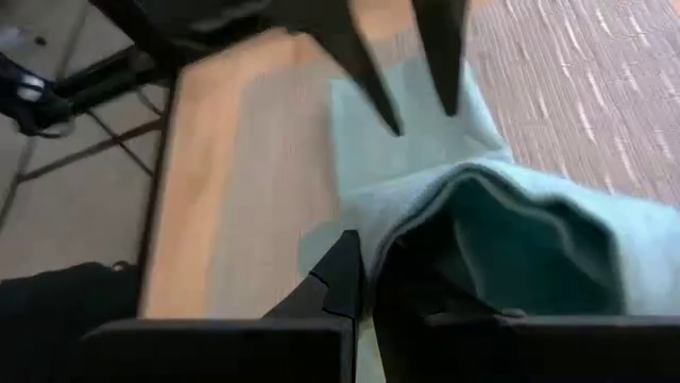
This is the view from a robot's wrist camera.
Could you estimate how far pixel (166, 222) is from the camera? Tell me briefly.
Pixel (166, 222) sits 32.8 cm from the camera.

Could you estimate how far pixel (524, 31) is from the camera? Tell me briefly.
Pixel (524, 31) sits 27.2 cm from the camera.

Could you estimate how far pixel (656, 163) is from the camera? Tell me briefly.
Pixel (656, 163) sits 20.0 cm from the camera.

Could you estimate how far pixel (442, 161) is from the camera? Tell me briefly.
Pixel (442, 161) sits 24.6 cm from the camera.

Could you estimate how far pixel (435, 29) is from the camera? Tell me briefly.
Pixel (435, 29) sits 15.2 cm from the camera.

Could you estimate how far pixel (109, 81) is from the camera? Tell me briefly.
Pixel (109, 81) sits 44.7 cm from the camera.

